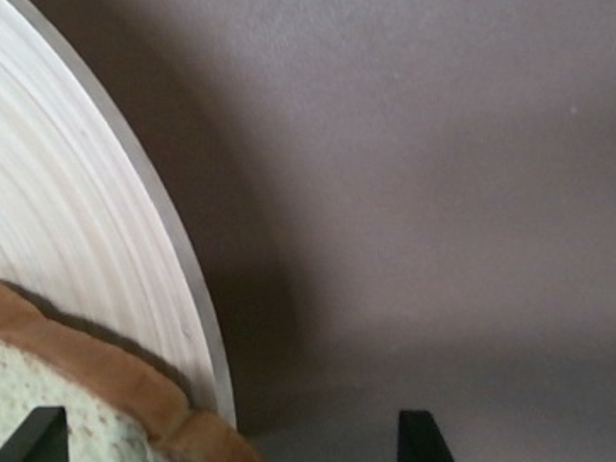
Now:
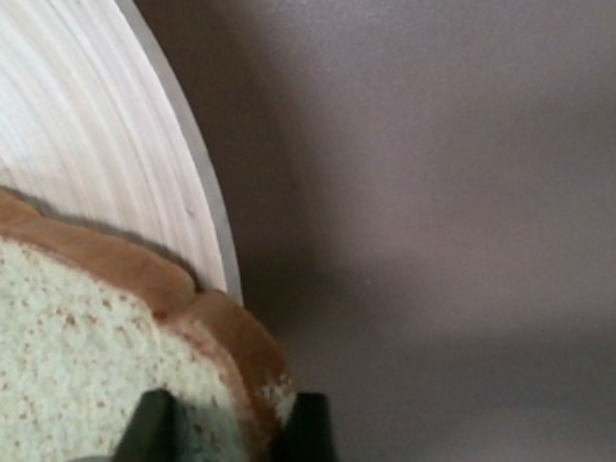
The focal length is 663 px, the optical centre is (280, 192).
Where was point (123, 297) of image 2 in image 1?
[119, 417]
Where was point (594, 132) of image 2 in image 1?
[569, 259]
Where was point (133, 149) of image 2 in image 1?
[133, 266]
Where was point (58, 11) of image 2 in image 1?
[64, 135]
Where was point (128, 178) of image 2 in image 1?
[128, 290]
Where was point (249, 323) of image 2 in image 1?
[240, 447]
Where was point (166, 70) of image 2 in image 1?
[165, 199]
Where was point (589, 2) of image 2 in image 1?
[564, 141]
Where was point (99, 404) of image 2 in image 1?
out of view
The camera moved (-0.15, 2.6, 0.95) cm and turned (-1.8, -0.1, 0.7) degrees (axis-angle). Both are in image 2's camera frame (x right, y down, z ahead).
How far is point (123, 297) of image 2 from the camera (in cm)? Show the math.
Match in image 1: (119, 417)
Lens distortion: small
With the camera's turn undone = (119, 417) rotated by (1.8, 0.1, -0.7) degrees = (124, 396)
Shift in y = 396 − 297 = 99 px
Pixels from centre = 396 − 192 = 204 px
Depth = (focal length × move down − pixels from centre × move ahead) ÷ shift = (663 × 2.6 − 204 × 0.95) ÷ 99 = (1723.8 − 193.8) ÷ 99 = 1530 ÷ 99 = 15.5 cm
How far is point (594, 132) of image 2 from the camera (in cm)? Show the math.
Match in image 1: (569, 259)
Lens distortion: small
With the camera's turn undone = (569, 259) rotated by (1.8, 0.1, -0.7) degrees = (570, 235)
Shift in y = 235 − 132 = 103 px
Pixels from centre = 235 − 192 = 43 px
Depth = (focal length × move down − pixels from centre × move ahead) ÷ shift = (663 × 2.6 − 43 × 0.95) ÷ 103 = (1723.8 − 40.85) ÷ 103 = 1682.95 ÷ 103 = 16.3 cm
